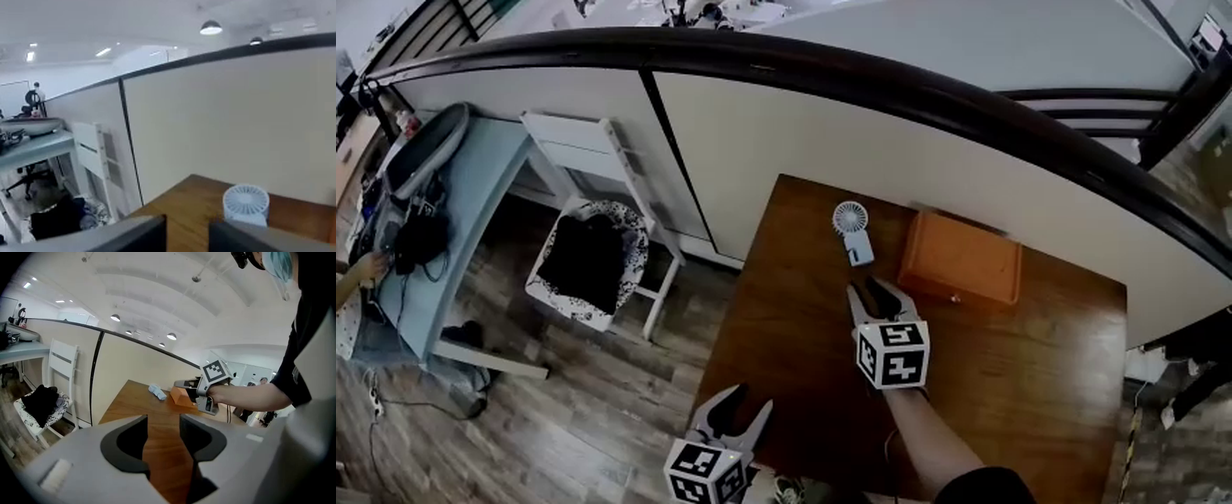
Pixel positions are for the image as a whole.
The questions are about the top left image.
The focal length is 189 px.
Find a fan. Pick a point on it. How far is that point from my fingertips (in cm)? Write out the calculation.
Where the fingertips would meet: at (181, 213), depth ≈ 10.7 cm
Fan: at (248, 204), depth ≈ 26.3 cm
Forward = object depth - fingertip depth = 26.3 - 10.7 = 15.6 cm
Right of the fingertips ≈ 8.9 cm
Down from the fingertips ≈ 6.6 cm
Total distance = sqrt(forward^2 + right^2 + down^2) = sqrt(15.6^2 + 8.9^2 + 6.6^2) = 19.1 cm
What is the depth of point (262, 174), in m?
0.345
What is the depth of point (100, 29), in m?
3.476
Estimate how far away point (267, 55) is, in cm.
29.0
